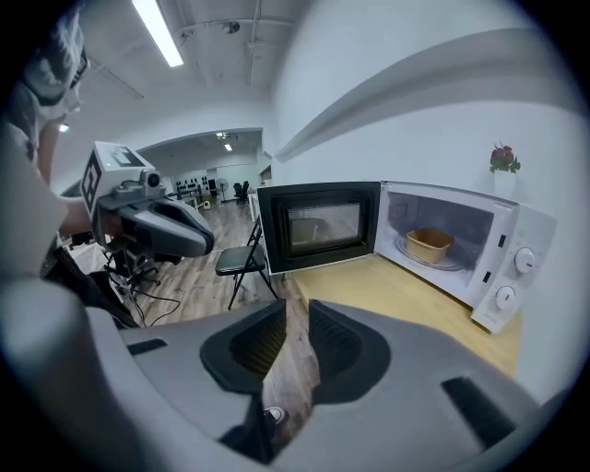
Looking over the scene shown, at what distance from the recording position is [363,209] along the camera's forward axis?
39.4cm

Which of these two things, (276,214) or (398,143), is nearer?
(276,214)

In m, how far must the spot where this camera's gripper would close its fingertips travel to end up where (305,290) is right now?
0.249

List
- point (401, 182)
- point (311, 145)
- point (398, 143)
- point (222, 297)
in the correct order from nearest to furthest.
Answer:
point (401, 182) < point (398, 143) < point (222, 297) < point (311, 145)

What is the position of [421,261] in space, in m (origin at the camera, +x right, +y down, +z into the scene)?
(0.346, 0.078, 0.303)

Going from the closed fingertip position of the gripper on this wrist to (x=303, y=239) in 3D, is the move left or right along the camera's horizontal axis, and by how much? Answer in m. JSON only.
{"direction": "right", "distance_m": 0.028}

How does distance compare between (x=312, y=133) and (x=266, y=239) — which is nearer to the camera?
(x=266, y=239)

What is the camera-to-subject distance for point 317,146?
51.53 inches

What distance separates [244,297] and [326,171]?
144.5 cm

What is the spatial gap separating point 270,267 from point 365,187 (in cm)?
35.3

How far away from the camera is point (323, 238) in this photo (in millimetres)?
404

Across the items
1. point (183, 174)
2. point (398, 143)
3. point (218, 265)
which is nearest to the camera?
point (398, 143)

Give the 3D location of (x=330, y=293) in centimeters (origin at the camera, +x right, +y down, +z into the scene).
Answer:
(8.4, 14.9, 32.1)

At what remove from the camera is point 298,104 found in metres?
1.195

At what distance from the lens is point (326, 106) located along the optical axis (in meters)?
0.770

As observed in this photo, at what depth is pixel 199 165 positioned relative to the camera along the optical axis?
4.056 m

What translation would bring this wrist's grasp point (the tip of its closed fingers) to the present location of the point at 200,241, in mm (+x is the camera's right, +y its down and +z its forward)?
(-85, -45, 12)

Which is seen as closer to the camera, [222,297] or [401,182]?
[401,182]

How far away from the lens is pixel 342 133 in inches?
35.84

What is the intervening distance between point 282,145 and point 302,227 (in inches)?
85.61

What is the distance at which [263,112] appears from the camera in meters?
2.343

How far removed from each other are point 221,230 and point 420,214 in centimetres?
346.2

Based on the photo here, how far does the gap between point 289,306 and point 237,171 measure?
477.7cm

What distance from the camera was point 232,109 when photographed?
215.7cm

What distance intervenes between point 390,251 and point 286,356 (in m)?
0.879

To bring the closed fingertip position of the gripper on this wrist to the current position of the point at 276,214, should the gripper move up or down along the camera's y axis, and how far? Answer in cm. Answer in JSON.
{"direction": "up", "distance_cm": 10.0}

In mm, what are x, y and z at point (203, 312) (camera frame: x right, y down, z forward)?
(-842, 714, 1020)
